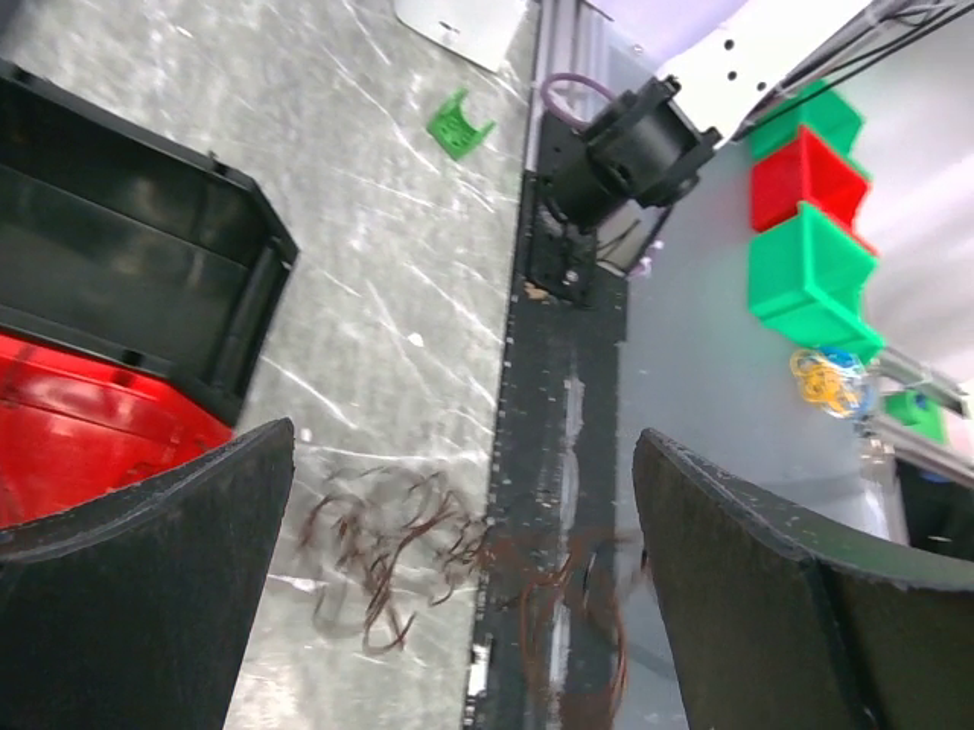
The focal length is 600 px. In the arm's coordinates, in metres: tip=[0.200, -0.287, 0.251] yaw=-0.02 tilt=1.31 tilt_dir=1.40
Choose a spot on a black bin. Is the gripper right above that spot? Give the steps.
Black bin: at (146, 254)
Spot straight below the gripper: (270, 531)
Gap right in the picture ≈ -0.094 m
Gap up in the picture ≈ 0.151 m
Picture right, in the arm's axes = (cos(yaw), sin(yaw)) = (cos(-0.02), sin(-0.02)) = (1.000, -0.020)
Picture up, in the arm's axes = (-sin(yaw), cos(yaw)) = (0.020, 1.000)
Move = gap right × picture right + gap up × picture up = -0.094 × (1.000, -0.020) + 0.151 × (0.020, 1.000) = (-0.091, 0.153) m
Goal = tip + move = (0.200, -0.287) + (-0.091, 0.153) = (0.109, -0.134) m
Length of the move = √((-0.091)² + 0.153²) = 0.178 m
Lined up (within 0.02 m)? 0.178 ≥ 0.02, so no
